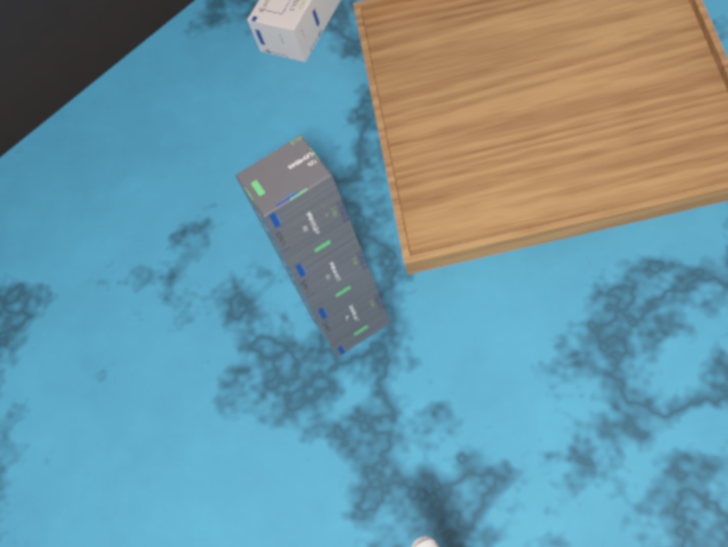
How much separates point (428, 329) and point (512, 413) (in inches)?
3.37

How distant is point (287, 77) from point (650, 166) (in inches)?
12.10

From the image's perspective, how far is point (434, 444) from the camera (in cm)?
70.2

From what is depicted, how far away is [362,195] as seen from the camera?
80.8cm

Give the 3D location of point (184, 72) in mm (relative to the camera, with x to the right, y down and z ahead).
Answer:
(-153, -172, 906)

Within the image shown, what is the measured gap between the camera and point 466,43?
0.86 meters

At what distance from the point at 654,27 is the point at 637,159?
5.00 inches

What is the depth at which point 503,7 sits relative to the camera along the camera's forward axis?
0.87 meters

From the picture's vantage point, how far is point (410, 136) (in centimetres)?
82.3

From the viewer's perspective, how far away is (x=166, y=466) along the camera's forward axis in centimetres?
73.2

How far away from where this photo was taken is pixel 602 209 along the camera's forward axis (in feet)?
2.49

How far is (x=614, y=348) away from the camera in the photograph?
0.71 meters

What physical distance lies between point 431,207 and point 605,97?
0.16m

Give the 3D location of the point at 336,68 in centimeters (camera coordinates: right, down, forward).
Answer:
(-2.3, -17.0, 87.5)

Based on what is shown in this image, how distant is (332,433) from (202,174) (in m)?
0.25

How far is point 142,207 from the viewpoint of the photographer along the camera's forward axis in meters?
0.84

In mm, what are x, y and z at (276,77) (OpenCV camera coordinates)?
(-73, -163, 883)
